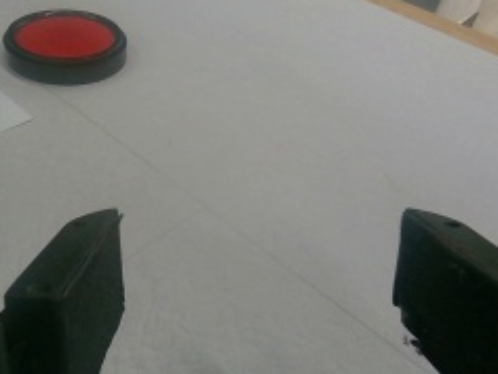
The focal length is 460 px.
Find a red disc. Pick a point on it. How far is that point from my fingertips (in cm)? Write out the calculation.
Where the fingertips would meet: at (254, 250), depth ≈ 11.2 cm
Red disc: at (55, 36), depth ≈ 26.4 cm
Forward = object depth − fingertip depth = 26.4 − 11.2 = 15.2 cm
Right of the fingertips ≈ -10.3 cm
Down from the fingertips ≈ -11.2 cm
Distance = √(forward² + right² + down²) = √(15.2² + (-10.3)² + (-11.2)²) = 21.5 cm
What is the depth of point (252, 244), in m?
0.189
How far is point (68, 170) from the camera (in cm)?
20.5
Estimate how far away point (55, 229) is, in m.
0.182
